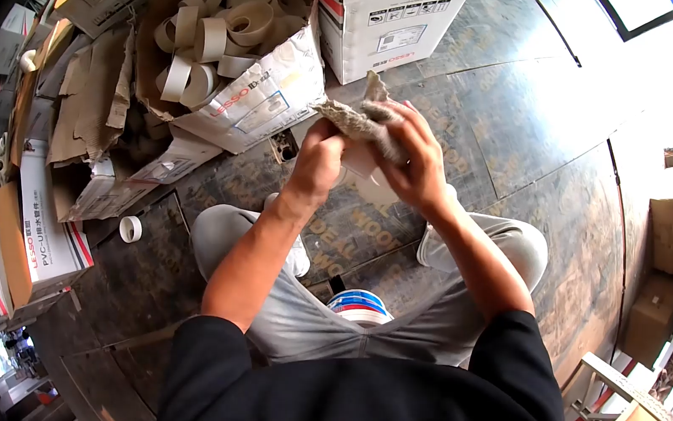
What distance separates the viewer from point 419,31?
568mm

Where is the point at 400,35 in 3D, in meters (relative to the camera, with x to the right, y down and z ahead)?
(0.172, -0.479, 0.569)

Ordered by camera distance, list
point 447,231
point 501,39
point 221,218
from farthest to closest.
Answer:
point 501,39
point 221,218
point 447,231

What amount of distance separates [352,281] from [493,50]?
107.9 cm

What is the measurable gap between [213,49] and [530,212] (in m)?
1.127

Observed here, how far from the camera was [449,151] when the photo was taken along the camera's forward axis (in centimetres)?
80.1

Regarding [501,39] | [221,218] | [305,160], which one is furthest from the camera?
[501,39]

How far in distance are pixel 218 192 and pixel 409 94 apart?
73.3cm

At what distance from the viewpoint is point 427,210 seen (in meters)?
0.322

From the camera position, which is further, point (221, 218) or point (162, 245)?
point (162, 245)

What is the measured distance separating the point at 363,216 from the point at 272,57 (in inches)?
21.69

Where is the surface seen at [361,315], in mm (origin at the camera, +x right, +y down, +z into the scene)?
(60, 254, 589)

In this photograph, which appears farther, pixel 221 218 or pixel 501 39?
pixel 501 39

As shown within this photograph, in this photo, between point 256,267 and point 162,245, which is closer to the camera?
point 256,267

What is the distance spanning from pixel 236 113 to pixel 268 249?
38.2 cm

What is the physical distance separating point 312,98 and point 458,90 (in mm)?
523

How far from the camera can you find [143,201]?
0.806m

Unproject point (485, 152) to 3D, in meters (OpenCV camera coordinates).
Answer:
(0.528, -0.209, 0.792)

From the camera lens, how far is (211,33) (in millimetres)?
376

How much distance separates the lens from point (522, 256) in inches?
12.86

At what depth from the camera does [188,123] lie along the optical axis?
1.559 feet

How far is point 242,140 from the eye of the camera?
0.707m

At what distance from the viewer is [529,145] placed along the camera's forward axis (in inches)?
30.62
